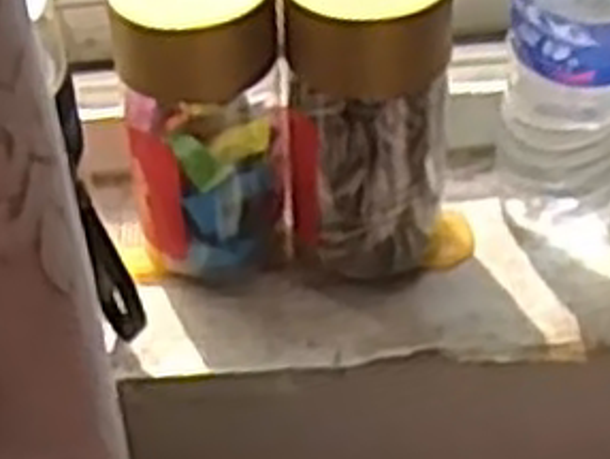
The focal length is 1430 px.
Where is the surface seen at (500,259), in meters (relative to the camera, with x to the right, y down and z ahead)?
(0.093, 0.014, 0.692)

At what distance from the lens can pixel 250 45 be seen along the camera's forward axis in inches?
24.34

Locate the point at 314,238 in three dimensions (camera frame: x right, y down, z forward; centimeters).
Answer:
(0.4, 0.4, 67.4)

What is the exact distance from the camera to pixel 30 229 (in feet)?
1.448

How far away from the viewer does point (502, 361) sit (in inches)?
26.03

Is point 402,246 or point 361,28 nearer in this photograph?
point 361,28

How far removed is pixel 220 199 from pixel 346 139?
73 mm

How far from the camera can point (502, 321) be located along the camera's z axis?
663mm

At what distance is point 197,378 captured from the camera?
65.8cm

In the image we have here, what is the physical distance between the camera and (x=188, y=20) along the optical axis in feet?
1.966

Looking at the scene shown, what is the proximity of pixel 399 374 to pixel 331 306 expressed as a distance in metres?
0.045

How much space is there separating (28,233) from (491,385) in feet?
0.965

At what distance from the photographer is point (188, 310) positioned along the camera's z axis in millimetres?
680

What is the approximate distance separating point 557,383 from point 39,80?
33.5 cm

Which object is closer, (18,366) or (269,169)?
(18,366)

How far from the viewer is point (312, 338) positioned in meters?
0.666

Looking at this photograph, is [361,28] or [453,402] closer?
[361,28]

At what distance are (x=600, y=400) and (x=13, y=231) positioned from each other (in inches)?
13.16

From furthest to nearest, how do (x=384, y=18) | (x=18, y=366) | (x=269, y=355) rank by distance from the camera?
(x=269, y=355) > (x=384, y=18) > (x=18, y=366)

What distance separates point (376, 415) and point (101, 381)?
0.196 meters

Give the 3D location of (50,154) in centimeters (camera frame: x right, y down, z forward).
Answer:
(-7.9, -2.3, 43.6)

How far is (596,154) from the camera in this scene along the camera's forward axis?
2.145 ft

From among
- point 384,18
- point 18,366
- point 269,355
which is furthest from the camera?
point 269,355
